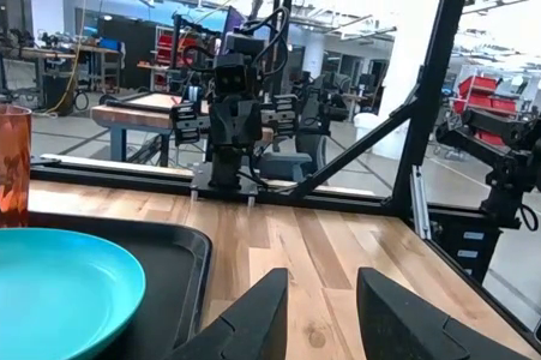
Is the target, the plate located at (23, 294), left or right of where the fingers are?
left
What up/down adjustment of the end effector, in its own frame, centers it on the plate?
141 millimetres down
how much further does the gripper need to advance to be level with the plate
229 millimetres
